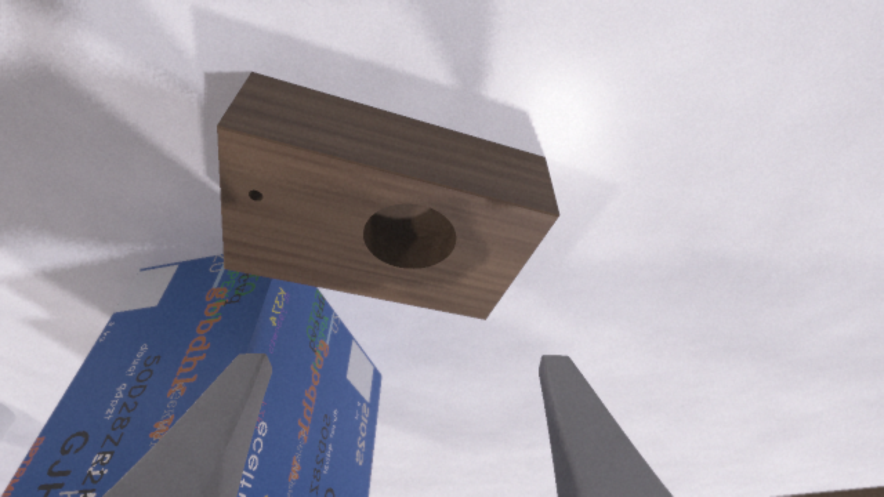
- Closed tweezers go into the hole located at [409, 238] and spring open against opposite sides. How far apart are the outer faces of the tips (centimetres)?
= 3
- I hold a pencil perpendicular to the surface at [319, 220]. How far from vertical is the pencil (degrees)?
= 0
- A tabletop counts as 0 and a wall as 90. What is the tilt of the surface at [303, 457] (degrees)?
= 90
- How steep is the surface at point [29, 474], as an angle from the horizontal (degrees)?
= 90
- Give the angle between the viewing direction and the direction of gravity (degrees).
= 47
